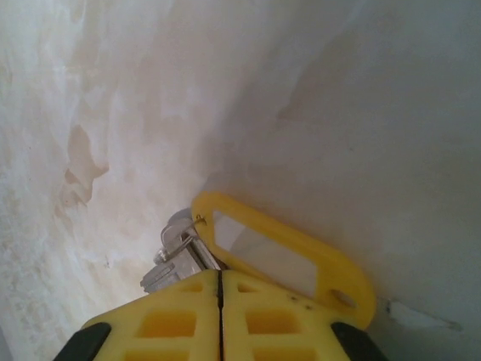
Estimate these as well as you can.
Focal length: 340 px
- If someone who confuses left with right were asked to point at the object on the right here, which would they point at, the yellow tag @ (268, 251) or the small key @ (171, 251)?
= the small key
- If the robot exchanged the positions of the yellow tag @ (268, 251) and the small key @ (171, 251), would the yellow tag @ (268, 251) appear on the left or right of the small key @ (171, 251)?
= left
